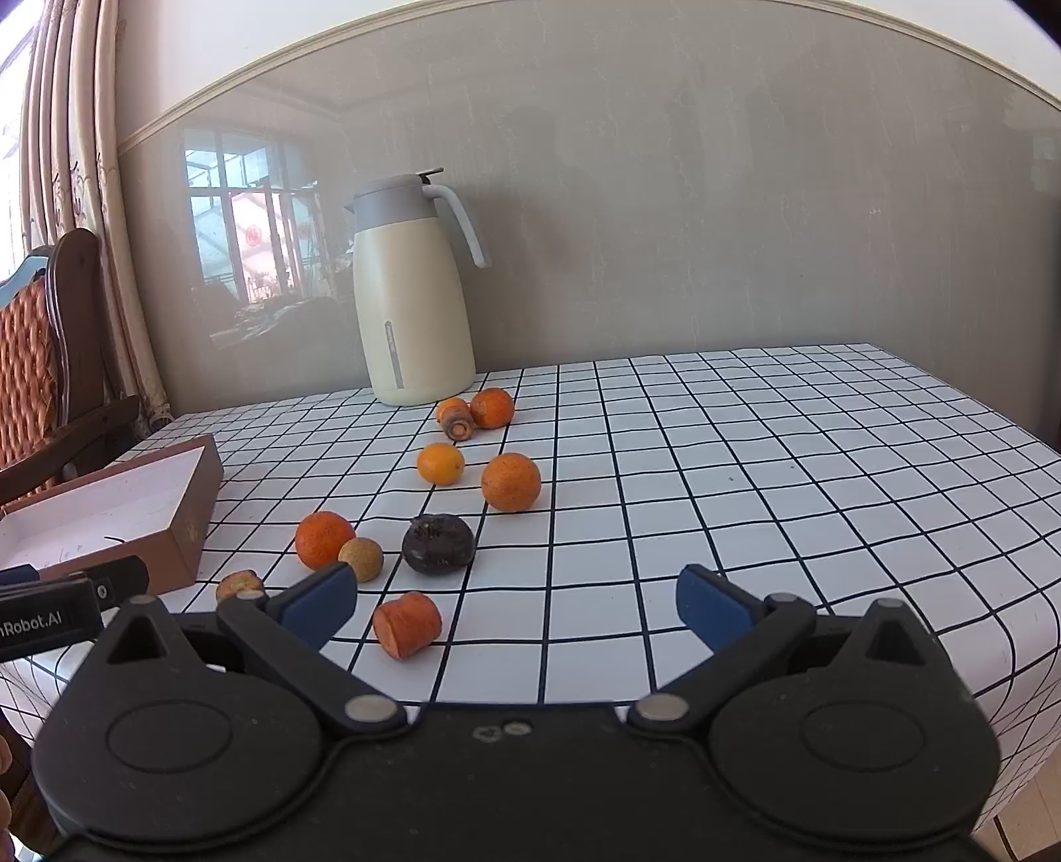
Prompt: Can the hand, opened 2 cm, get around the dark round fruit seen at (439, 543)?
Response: Nope.

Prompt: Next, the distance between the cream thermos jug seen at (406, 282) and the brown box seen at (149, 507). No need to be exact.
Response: 38 cm.

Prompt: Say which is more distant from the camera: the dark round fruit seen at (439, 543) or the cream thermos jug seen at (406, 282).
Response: The cream thermos jug.

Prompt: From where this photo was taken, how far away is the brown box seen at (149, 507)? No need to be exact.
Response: 41 cm.

